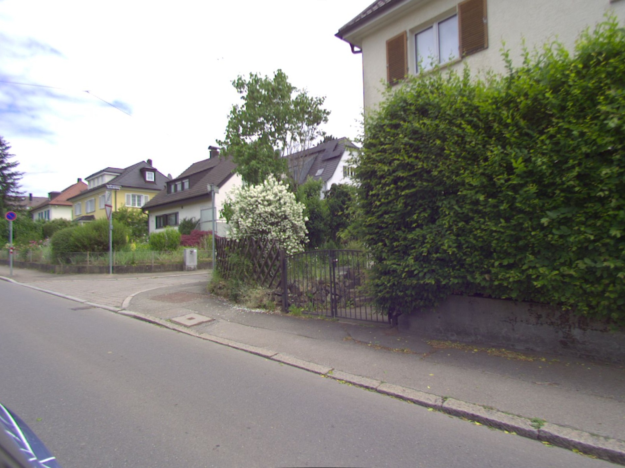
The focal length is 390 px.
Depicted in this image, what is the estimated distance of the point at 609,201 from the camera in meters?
3.83

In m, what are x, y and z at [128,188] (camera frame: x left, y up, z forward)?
(19.42, 4.65, 41.78)

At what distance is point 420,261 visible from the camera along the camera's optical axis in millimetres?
5310

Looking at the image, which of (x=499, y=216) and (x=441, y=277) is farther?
(x=441, y=277)

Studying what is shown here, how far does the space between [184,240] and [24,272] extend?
368 inches

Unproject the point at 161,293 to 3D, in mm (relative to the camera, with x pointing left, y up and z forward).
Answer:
(4578, -1746, 11964)

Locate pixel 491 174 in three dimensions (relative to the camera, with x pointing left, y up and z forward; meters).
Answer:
(-2.10, 0.68, 4.49)

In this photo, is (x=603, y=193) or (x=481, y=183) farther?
(x=481, y=183)

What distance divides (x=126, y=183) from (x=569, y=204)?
44597 mm

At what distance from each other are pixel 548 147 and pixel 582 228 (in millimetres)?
924

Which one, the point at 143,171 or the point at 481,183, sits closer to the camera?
the point at 481,183

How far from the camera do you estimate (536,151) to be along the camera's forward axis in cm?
426

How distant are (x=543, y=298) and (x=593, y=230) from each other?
936 mm

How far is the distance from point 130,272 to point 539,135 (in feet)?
60.3

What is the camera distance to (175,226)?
33388mm

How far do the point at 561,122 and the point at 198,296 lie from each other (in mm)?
9068

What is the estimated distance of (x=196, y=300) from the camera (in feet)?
33.3

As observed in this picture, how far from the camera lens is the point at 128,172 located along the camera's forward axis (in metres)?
46.4

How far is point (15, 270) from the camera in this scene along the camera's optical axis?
24.9m

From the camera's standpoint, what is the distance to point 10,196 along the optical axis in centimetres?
6268

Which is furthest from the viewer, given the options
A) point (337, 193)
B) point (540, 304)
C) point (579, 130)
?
point (337, 193)

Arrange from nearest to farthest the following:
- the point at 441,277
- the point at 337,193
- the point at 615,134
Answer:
the point at 615,134, the point at 441,277, the point at 337,193

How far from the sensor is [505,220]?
176 inches
